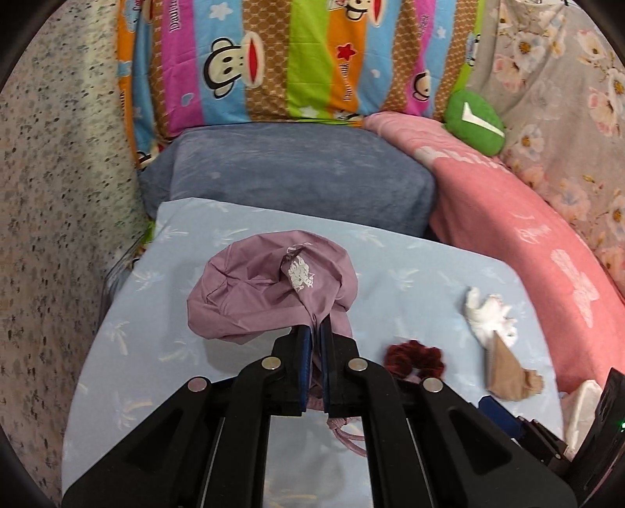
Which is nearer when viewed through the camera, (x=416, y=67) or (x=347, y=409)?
(x=347, y=409)

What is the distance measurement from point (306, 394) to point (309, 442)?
0.151 m

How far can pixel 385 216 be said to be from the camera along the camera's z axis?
637 millimetres

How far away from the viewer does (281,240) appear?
0.136 m

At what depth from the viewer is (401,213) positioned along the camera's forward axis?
659 mm

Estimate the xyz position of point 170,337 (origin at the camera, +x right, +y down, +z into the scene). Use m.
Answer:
(-0.156, 0.087, 0.210)

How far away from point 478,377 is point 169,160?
2.776 feet

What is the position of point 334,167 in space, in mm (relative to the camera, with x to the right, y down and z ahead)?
(39, -211, 544)

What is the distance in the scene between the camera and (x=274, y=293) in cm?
13.2

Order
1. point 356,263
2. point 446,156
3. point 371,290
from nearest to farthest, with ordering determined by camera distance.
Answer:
1. point 371,290
2. point 356,263
3. point 446,156

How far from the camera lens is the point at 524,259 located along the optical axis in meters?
0.393

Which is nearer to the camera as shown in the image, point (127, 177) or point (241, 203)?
point (241, 203)

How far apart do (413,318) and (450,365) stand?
0.077 meters

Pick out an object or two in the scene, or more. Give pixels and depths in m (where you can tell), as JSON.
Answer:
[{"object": "white bag", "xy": [582, 414]}, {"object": "mauve drawstring pouch", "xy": [269, 287], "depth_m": 0.137}, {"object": "pink blanket", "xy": [527, 219]}, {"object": "grey-blue cushion", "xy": [288, 175], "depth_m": 0.479}, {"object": "striped monkey-print pillow", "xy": [292, 58], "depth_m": 0.538}, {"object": "light blue table", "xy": [410, 273], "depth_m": 0.324}]

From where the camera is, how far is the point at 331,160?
575mm

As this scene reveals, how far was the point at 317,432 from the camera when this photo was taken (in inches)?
6.76

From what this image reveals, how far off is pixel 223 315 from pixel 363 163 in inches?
22.73

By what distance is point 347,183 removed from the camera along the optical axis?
53.7 centimetres
